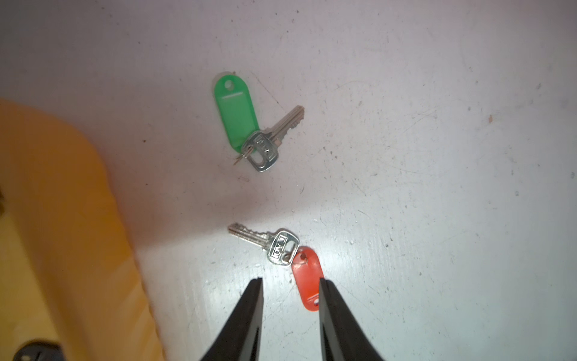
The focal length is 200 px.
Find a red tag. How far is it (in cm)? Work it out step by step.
Position in the image: (307, 271)
Opposite edges: (295, 283), (323, 274)
Apparent span = sqrt((323 - 295)^2 + (283 - 274)^2) = 29 px
Physical span: about 2.2 cm
Depth = focal length * physical span / apparent span = 200 * 2.2 / 29 = 15.2 cm
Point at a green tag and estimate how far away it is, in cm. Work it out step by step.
Position in the image: (231, 89)
Opposite edges: (221, 117), (253, 108)
Apparent span = sqrt((253 - 221)^2 + (117 - 108)^2) = 33 px
Physical span: about 2.2 cm
Depth = focal length * physical span / apparent span = 200 * 2.2 / 33 = 13.3 cm
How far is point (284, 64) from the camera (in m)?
0.140
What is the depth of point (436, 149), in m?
0.173
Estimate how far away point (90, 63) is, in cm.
11.7
